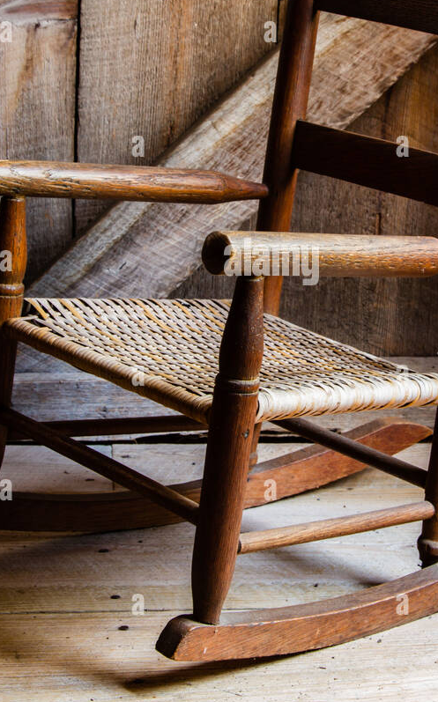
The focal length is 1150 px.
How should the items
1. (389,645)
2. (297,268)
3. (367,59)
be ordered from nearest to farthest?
(297,268), (389,645), (367,59)

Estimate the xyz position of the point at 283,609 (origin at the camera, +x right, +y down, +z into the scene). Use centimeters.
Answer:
(7, 30, 134)

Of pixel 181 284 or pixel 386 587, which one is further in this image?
pixel 181 284

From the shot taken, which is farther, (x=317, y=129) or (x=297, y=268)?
(x=317, y=129)

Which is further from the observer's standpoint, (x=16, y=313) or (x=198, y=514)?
(x=16, y=313)

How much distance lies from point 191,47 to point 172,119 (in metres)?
0.12

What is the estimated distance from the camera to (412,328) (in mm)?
2097

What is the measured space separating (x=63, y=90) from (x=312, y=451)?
723 millimetres

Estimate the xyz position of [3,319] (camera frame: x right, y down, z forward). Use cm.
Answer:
(-28, -4, 151)

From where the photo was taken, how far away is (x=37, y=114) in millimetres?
1905

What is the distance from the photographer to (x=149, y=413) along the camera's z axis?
2041 millimetres

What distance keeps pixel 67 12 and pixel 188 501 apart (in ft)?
3.07

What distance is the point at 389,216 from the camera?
204cm

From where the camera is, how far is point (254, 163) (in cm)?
190

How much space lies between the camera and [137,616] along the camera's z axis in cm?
144

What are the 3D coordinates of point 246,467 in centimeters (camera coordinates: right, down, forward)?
(3, 12, 122)

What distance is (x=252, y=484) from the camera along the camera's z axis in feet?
5.52

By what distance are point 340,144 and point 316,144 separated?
46 millimetres

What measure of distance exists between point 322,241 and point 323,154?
0.44 m

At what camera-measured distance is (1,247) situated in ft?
4.85

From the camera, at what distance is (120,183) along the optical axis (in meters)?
1.45

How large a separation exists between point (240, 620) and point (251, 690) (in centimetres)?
8

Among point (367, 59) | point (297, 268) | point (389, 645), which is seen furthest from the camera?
point (367, 59)
